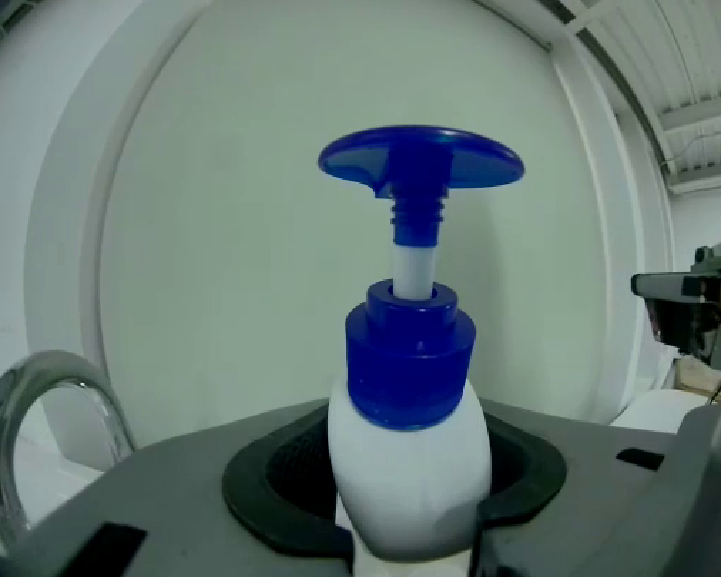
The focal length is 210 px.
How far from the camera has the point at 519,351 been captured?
0.449 meters

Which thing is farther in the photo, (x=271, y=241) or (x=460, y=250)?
(x=460, y=250)

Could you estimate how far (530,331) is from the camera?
18.03 inches

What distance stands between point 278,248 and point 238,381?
0.228 meters

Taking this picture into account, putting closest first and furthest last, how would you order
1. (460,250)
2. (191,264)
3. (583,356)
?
(191,264) → (460,250) → (583,356)

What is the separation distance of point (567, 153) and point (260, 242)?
108.0 centimetres

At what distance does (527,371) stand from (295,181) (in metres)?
0.702

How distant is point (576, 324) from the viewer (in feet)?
1.730

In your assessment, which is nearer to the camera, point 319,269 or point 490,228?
point 319,269

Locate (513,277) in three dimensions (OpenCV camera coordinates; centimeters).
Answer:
(36.9, -2.9, 44.2)

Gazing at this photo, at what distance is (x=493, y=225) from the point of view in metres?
0.428

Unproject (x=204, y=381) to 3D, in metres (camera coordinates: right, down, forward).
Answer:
(-0.265, 0.152, 0.310)

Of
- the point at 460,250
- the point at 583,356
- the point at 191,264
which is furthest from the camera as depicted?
the point at 583,356

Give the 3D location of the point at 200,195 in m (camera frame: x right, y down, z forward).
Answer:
(-0.269, -0.152, 0.306)

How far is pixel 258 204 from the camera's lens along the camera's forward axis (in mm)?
328

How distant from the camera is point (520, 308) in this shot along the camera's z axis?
44.9cm

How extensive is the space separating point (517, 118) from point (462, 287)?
60.2 cm

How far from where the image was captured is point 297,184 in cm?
34.1

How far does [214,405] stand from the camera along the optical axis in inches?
12.29

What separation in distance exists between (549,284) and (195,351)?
32.80 inches

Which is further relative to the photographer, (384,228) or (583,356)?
(583,356)

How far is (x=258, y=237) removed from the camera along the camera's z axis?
329 millimetres

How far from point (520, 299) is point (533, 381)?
0.831 feet
